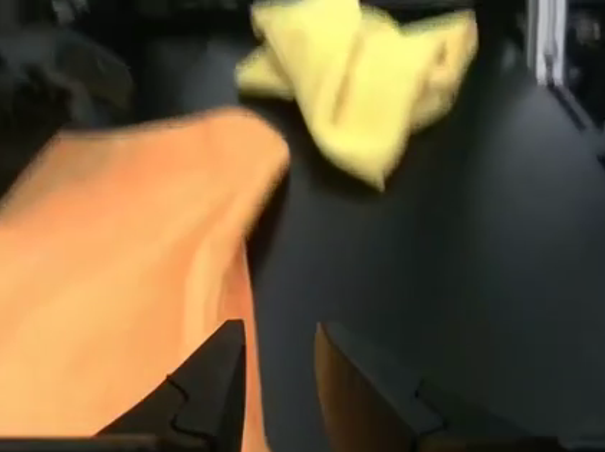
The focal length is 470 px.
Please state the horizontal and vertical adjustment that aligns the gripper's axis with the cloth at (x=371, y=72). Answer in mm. You'd move 73 millimetres right and 69 millimetres up.
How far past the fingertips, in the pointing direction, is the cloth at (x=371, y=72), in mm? 224 millimetres.
